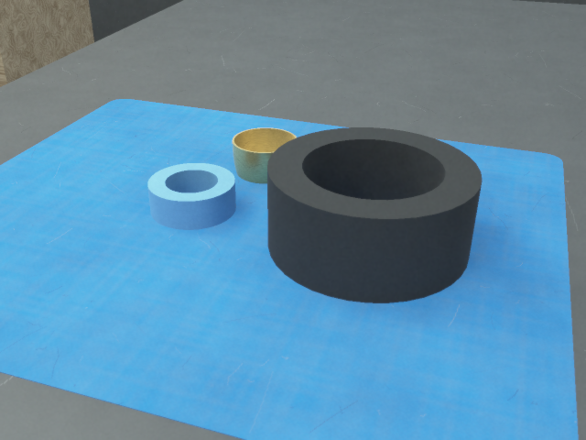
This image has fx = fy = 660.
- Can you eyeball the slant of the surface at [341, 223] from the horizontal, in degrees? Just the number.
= 90
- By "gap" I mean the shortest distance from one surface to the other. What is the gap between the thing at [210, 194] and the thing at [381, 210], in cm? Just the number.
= 2.9
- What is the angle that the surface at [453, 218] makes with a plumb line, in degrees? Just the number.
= 0
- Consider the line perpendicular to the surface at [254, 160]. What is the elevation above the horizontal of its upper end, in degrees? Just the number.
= 1
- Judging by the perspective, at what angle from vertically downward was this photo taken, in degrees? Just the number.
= 60
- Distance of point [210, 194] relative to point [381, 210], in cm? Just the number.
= 11.7
